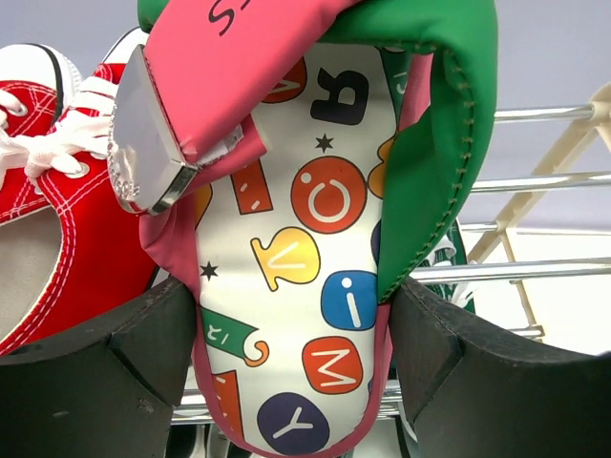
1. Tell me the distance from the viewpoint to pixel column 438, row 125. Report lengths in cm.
Around 8.3 cm.
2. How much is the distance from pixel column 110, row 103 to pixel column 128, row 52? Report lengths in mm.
They're about 47 mm apart.
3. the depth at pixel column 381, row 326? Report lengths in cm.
It's roughly 12.7 cm from the lens.
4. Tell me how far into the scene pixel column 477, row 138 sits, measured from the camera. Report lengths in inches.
3.0 in or so.
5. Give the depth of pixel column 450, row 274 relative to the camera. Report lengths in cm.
20.0 cm or so.
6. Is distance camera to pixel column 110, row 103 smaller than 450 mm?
yes
